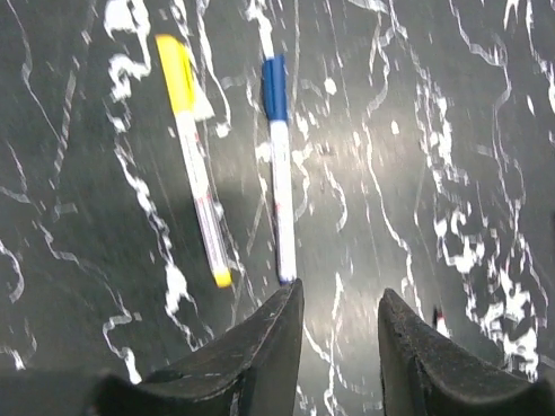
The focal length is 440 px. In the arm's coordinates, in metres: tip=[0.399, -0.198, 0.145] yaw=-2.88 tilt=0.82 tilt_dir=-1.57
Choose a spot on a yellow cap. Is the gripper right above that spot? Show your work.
Yellow cap: at (175, 56)
Where the gripper would land: (289, 250)
Gap right in the picture ≈ -0.063 m
Gap up in the picture ≈ 0.110 m
Picture right, in the arm's axes = (cos(yaw), sin(yaw)) = (cos(-2.88), sin(-2.88)) = (-0.966, -0.259)
Picture up, in the arm's axes = (-sin(yaw), cos(yaw)) = (0.259, -0.966)
Move = gap right × picture right + gap up × picture up = -0.063 × (-0.966, -0.259) + 0.110 × (0.259, -0.966) = (0.089, -0.090) m
Target = tip + move = (0.399, -0.198) + (0.089, -0.090) = (0.488, -0.288) m
Length of the move = √(0.089² + (-0.090)²) = 0.127 m
Lined up (within 0.02 m)? 0.127 ≥ 0.02, so no
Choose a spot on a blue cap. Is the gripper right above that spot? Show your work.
Blue cap: at (275, 79)
Where the gripper would land: (289, 250)
Gap right in the picture ≈ -0.007 m
Gap up in the picture ≈ 0.100 m
Picture right, in the arm's axes = (cos(yaw), sin(yaw)) = (cos(-2.88), sin(-2.88)) = (-0.966, -0.259)
Picture up, in the arm's axes = (-sin(yaw), cos(yaw)) = (0.259, -0.966)
Move = gap right × picture right + gap up × picture up = -0.007 × (-0.966, -0.259) + 0.100 × (0.259, -0.966) = (0.033, -0.095) m
Target = tip + move = (0.399, -0.198) + (0.033, -0.095) = (0.432, -0.293) m
Length of the move = √(0.033² + (-0.095)²) = 0.101 m
Lined up (within 0.02 m)? 0.101 ≥ 0.02, so no
